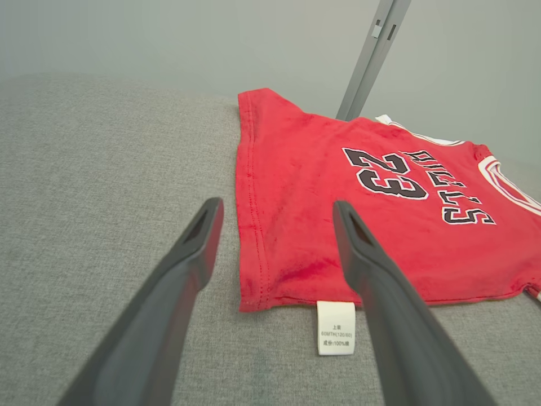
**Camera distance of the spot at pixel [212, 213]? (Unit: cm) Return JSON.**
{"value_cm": 9.6}

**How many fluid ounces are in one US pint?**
16 fluid ounces

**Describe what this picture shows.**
A red sports jersey with lettering and a number lies on a grey fabric surface, with the two dark fingers of a gripper reaching in from the bottom of the view.

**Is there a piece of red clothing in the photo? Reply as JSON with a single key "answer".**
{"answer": "yes"}

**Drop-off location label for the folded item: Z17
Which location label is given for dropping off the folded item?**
The drop-off location label is Z17.

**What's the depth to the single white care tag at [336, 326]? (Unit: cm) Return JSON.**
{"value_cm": 17.2}

